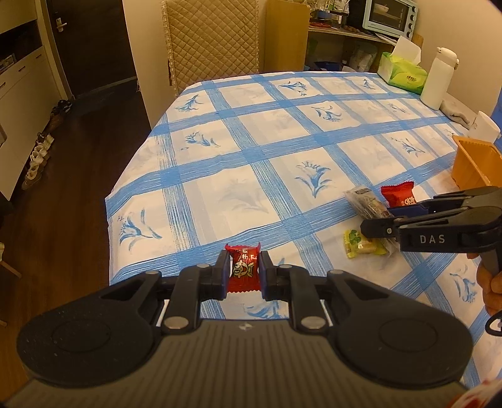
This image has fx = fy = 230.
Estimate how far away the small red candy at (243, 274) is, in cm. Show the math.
Actual span ≈ 3.0 cm
Endpoints: (242, 245), (244, 292)
Span in pixels = √((244 − 242)² + (292 − 245)²) = 47 px
Distance = focal length × actual span / span in pixels = 230 × 3.0 / 47 = 14.7 cm
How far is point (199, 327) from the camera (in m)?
0.06
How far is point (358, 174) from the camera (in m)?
0.29
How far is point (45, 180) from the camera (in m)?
1.30
